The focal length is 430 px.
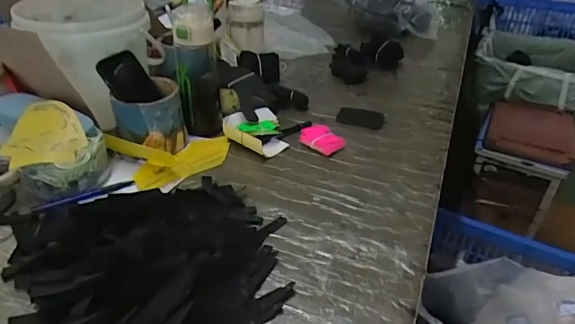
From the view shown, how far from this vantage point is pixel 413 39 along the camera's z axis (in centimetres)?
122.9

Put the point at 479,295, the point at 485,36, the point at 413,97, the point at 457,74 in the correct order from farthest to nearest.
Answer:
the point at 485,36 > the point at 457,74 > the point at 413,97 > the point at 479,295

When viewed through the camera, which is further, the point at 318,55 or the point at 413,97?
the point at 318,55

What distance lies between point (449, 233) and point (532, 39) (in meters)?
1.12

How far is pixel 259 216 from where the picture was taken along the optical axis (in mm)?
589

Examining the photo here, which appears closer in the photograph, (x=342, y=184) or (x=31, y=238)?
(x=31, y=238)

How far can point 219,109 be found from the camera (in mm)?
791

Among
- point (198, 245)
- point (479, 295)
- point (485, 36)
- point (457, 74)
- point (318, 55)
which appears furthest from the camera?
point (485, 36)

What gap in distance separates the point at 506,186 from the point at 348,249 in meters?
0.85

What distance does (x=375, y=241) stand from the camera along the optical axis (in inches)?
21.88

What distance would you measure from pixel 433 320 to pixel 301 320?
0.20m

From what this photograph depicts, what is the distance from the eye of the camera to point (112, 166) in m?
0.68

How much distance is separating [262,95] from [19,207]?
0.42 metres

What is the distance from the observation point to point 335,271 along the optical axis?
0.51m

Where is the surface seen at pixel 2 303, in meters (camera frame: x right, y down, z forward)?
(-0.307, 0.153, 0.461)

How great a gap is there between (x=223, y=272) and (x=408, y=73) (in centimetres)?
71.7

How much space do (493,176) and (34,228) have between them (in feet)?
3.64

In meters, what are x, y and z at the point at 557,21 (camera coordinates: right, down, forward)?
(1.009, -0.526, 1.602)

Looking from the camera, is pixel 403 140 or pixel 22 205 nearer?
pixel 22 205

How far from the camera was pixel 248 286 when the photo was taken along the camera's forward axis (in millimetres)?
485

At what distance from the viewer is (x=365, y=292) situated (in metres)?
0.49

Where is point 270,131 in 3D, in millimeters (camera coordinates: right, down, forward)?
(-30, -51, 731)

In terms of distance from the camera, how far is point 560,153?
1123 mm
